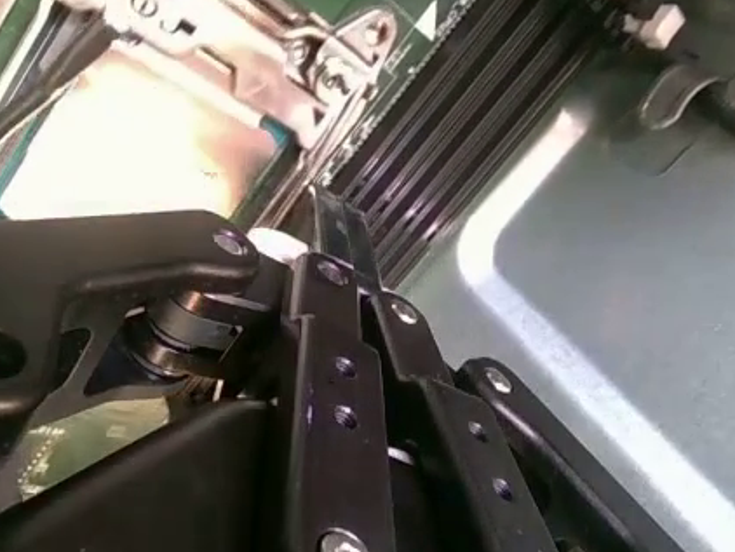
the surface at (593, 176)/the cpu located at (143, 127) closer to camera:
The cpu located at (143, 127)
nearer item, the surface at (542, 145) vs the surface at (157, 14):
The surface at (157, 14)
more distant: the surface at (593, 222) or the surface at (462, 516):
The surface at (593, 222)
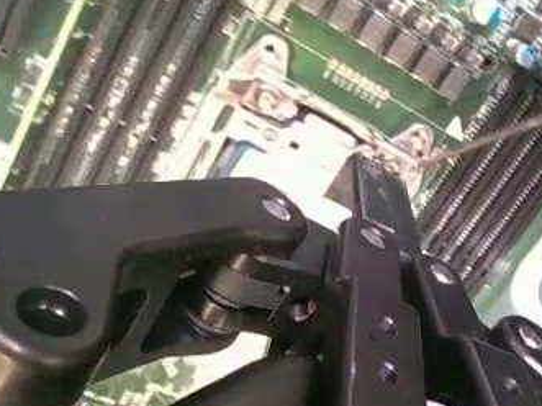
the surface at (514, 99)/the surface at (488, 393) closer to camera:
The surface at (488, 393)
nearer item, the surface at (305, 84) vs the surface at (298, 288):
The surface at (298, 288)
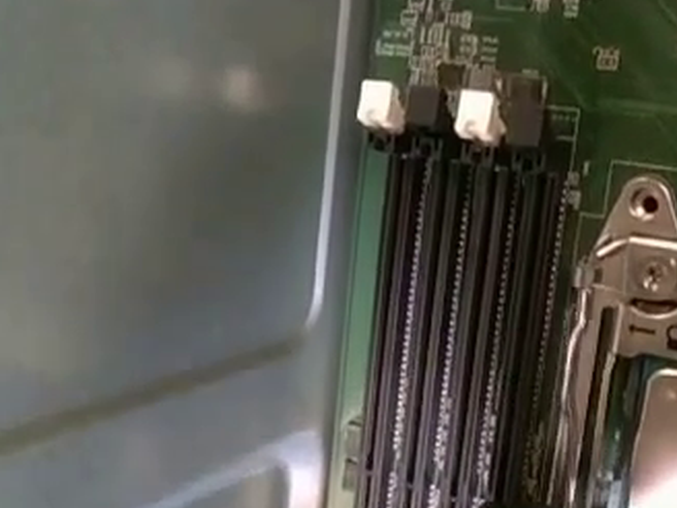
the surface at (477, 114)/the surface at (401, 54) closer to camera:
The surface at (477, 114)
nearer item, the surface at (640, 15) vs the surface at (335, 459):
The surface at (640, 15)
